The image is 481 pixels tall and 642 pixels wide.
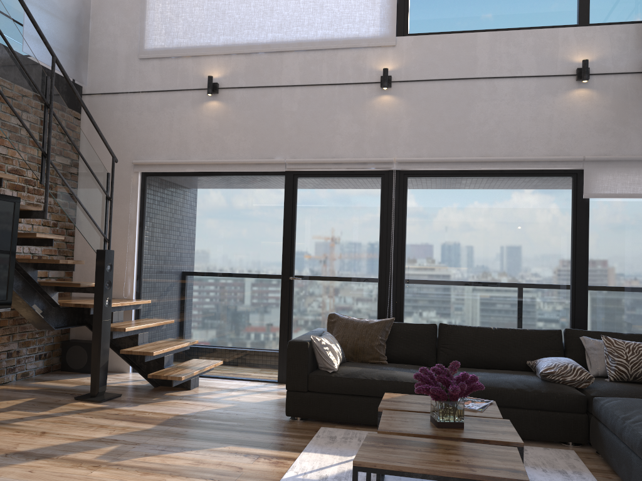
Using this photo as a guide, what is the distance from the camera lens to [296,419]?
401 centimetres

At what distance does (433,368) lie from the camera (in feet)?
8.95

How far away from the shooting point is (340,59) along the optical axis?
530 centimetres

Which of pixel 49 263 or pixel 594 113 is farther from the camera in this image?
pixel 594 113

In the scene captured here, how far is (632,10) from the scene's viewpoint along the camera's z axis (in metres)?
4.84

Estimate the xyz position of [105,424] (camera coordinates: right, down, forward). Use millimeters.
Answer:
(-1467, 1192, 3776)

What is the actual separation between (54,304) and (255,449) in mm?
2482

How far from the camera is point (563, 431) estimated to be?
3601 millimetres

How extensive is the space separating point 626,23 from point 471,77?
1.37 metres

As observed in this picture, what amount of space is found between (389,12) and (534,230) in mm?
2424

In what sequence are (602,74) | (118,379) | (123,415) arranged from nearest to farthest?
(123,415), (602,74), (118,379)

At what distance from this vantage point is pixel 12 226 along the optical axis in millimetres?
3668

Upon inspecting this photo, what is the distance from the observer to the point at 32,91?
150 inches

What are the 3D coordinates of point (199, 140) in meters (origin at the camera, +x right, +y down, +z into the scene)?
(-1.21, -1.08, 5.56)

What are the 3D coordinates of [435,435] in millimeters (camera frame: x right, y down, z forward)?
(523, 853, 2540)

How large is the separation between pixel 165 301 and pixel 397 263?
2363mm

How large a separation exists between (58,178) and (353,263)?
2614mm

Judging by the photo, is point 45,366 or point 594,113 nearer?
point 594,113

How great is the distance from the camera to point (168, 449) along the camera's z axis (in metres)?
3.30

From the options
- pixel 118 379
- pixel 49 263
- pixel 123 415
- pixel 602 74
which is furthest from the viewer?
pixel 118 379

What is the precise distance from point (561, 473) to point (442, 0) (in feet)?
13.6

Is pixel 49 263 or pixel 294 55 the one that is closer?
pixel 49 263

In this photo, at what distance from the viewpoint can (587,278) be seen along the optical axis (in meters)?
4.82
